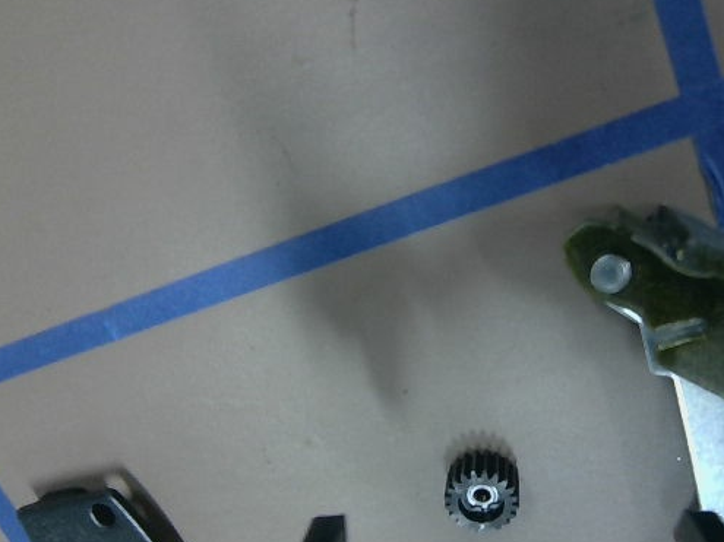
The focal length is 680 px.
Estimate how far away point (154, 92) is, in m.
0.169
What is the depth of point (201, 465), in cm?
20.8
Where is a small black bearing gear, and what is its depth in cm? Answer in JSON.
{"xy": [481, 487], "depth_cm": 19.6}
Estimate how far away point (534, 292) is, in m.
0.180
